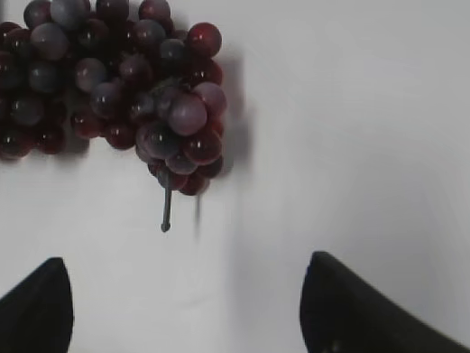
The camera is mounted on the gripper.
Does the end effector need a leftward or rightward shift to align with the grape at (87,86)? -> From what I can see, left.
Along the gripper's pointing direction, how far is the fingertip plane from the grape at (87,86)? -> It's 0.135 m.
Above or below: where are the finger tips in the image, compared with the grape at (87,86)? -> In the image, the finger tips are below the grape at (87,86).
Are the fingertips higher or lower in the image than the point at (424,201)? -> The fingertips are lower in the image.
